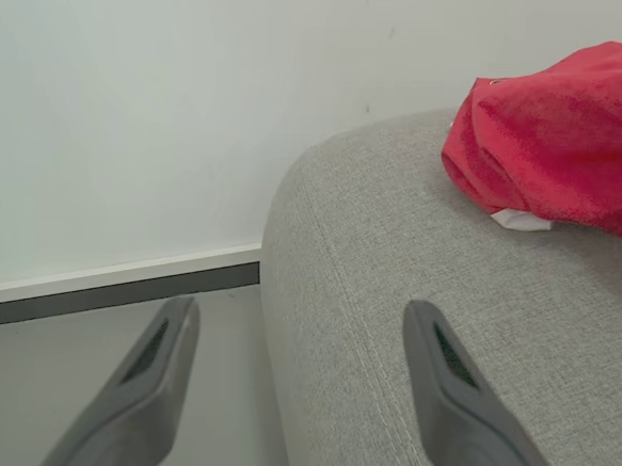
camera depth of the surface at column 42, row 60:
569 mm
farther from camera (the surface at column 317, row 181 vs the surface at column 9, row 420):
The surface at column 9, row 420
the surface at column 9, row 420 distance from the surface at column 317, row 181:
501 mm
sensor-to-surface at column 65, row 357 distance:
680 mm
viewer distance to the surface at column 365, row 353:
251 mm
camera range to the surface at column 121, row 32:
571 mm
